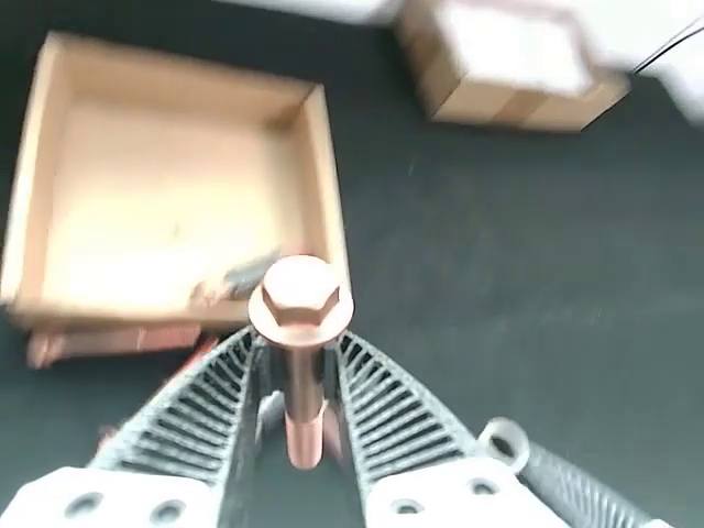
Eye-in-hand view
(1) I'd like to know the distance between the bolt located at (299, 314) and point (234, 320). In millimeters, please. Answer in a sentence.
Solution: Measured in 3D, the distance from the bolt located at (299, 314) to point (234, 320) is 161 millimeters.
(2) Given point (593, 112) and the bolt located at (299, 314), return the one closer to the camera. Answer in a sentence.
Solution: Of point (593, 112) and the bolt located at (299, 314), the lower depth value goes to the bolt located at (299, 314).
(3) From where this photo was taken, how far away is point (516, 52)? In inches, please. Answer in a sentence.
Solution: Point (516, 52) is at a depth of 19.3 inches.
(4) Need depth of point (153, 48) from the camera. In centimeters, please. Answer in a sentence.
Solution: Point (153, 48) has a depth from the camera of 34.8 centimeters.
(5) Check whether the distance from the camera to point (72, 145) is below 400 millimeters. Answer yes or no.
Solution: yes
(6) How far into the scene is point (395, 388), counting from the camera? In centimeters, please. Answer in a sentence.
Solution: Point (395, 388) has a depth from the camera of 10.2 centimeters.
